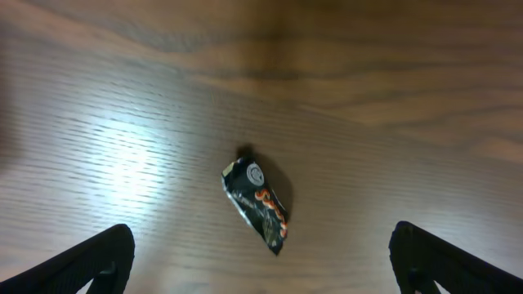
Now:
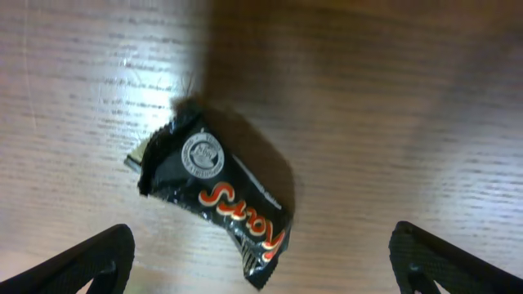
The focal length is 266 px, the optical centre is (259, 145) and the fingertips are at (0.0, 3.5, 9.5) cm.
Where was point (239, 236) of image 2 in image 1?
[268, 219]
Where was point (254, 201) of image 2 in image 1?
[275, 202]
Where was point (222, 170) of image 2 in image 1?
[264, 182]
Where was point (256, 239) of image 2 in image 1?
[278, 221]
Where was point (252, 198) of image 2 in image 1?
[274, 200]
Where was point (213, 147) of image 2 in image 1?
[259, 171]
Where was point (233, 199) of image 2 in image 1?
[269, 197]
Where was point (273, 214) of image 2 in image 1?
[282, 212]
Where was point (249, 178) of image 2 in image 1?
[271, 190]
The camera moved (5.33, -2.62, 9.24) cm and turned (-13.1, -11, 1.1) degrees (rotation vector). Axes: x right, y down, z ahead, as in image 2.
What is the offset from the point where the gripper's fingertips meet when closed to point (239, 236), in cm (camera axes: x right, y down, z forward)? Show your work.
Same point in image 1: (268, 219)
Lens distortion: small
Corrected for the turn = (268, 219) rotated by (13.1, 11, -1.1) degrees = (320, 157)
Shift in x = 320 - 239 = 81 px
Pixels from centre = 320 - 259 = 61 px
Depth = (focal length * move right - pixels from centre * move ahead) / shift = (266 * 5.33 - 61 * 9.24) / 81 = (1417.78 - 563.64) / 81 = 854.14 / 81 = 10.5 cm
Right of the camera = (x - centre x) * depth / focal length = (239 - 259) * 10.5 / 266 = -0.8 cm
Down from the camera = (y - centre y) * depth / focal length = (236 - 145) * 10.5 / 266 = 3.6 cm
From the fingertips = (right, down, depth) - fingertips = (-0.8, 3.6, 10.5) - (0.0, 3.5, 9.5) = (-0.8, 0.1, 1.0) cm
Between the fingers? maybe
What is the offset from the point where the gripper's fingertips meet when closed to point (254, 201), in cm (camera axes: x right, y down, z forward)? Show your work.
Same point in image 1: (275, 202)
Lens distortion: small
Corrected for the turn = (275, 202) rotated by (13.1, 11, -1.1) degrees = (327, 140)
Shift in x = 327 - 254 = 73 px
Pixels from centre = 327 - 259 = 68 px
Depth = (focal length * move right - pixels from centre * move ahead) / shift = (266 * 5.33 - 68 * 9.24) / 73 = (1417.78 - 628.32) / 73 = 789.46 / 73 = 10.8 cm
Right of the camera = (x - centre x) * depth / focal length = (254 - 259) * 10.8 / 266 = -0.2 cm
Down from the camera = (y - centre y) * depth / focal length = (201 - 145) * 10.8 / 266 = 2.3 cm
From the fingertips = (right, down, depth) - fingertips = (-0.2, 2.3, 10.8) - (0.0, 3.5, 9.5) = (-0.2, -1.2, 1.3) cm
Between the fingers? no
